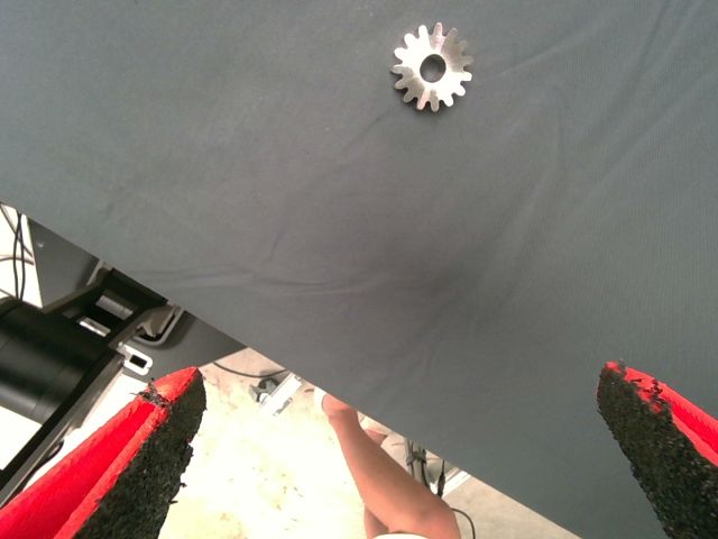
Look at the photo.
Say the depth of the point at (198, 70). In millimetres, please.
281 millimetres
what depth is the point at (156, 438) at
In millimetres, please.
76 millimetres
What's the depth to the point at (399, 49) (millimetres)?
265 millimetres
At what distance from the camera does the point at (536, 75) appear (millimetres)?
288 millimetres
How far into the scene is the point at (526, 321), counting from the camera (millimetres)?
363 millimetres
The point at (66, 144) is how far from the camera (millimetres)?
295 millimetres
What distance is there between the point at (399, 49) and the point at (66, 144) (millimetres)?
235 millimetres
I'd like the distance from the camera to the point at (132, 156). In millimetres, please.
300 millimetres
